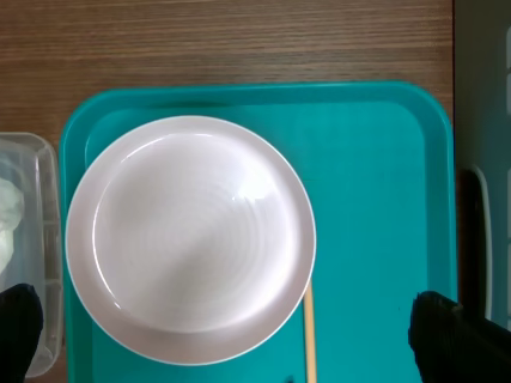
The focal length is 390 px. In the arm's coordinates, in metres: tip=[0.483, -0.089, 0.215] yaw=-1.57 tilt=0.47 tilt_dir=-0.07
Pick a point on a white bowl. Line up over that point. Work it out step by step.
White bowl: at (193, 235)
Spot straight below the gripper: (216, 215)
Offset right in the picture ≈ -0.018 m
Offset up in the picture ≈ -0.016 m
Picture right, in the arm's axes = (cos(yaw), sin(yaw)) = (cos(-1.57), sin(-1.57)) = (0.001, -1.000)
Picture up, in the arm's axes = (-sin(yaw), cos(yaw)) = (1.000, 0.001)
Move = offset right × picture right + offset up × picture up = -0.018 × (0.001, -1.000) + (-0.016) × (1.000, 0.001) = (-0.016, 0.018) m
New position = tip + move = (0.483, -0.089) + (-0.016, 0.018) = (0.467, -0.071) m
Distance to move = √((-0.016)² + 0.018²) = 0.024 m
Already lined up (within 0.02 m)? 0.024 ≥ 0.02, so no
